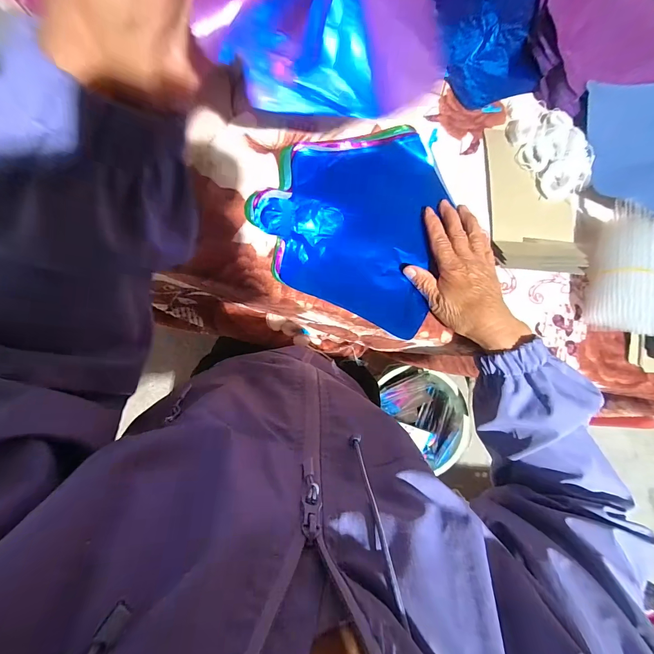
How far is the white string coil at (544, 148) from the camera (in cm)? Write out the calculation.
Edge pixels: (520, 96), (576, 194)
Physical size ≈ 14.4 cm
Apparent size = sqrt((576 - 520)^2 + (194 - 96)^2) = 113 px
Focal length ≈ 320 px
Distance = focal length * physical size / apparent size = 320 * 14.4 / 113 = 40.8 cm
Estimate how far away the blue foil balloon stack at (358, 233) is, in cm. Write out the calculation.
Edge pixels: (402, 126), (402, 340)
Physical size ≈ 25.2 cm
Apparent size = 340 - 126 = 214 px
Distance = focal length * physical size / apparent size = 320 * 25.2 / 214 = 37.7 cm
